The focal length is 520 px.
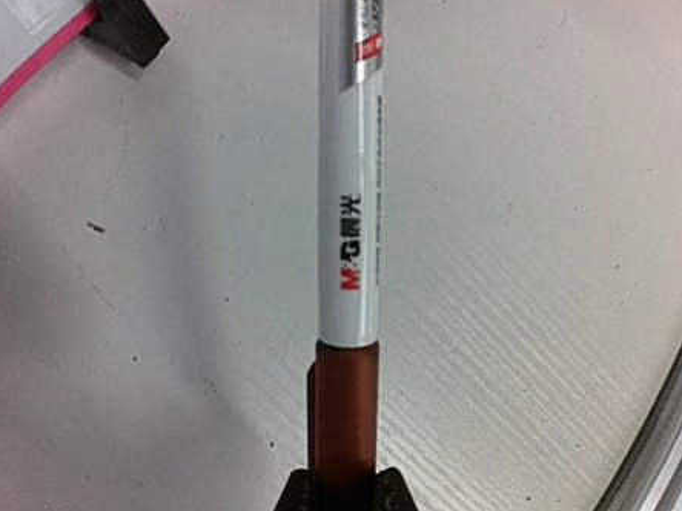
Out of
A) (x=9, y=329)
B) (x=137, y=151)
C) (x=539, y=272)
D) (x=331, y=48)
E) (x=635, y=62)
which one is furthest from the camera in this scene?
(x=635, y=62)

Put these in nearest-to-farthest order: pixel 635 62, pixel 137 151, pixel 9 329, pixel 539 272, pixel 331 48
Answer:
pixel 331 48 → pixel 9 329 → pixel 137 151 → pixel 539 272 → pixel 635 62

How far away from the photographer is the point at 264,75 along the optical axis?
0.185 meters

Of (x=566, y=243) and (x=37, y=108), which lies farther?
(x=566, y=243)

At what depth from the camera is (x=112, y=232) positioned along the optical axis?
156 millimetres

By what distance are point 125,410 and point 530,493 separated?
0.463ft

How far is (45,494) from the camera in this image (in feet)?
0.428

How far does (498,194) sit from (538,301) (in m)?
0.045

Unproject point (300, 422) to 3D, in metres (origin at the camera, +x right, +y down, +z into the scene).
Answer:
(-0.013, 0.052, 0.157)

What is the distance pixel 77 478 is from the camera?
0.135 meters

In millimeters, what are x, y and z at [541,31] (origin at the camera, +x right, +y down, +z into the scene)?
(101, -111, 232)

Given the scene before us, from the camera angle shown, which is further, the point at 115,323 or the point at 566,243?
the point at 566,243

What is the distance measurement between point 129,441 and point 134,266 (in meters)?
0.054

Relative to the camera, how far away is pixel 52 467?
133 mm

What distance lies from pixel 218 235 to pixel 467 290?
8.8cm

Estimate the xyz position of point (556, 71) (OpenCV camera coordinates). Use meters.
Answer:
(0.104, -0.088, 0.227)

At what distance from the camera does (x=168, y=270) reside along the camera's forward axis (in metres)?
0.158

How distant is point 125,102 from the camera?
0.168 meters

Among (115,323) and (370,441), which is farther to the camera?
(115,323)

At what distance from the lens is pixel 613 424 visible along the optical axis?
0.185 m

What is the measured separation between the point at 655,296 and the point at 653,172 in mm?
65

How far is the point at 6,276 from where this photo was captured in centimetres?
14.4

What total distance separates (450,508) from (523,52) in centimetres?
19.8
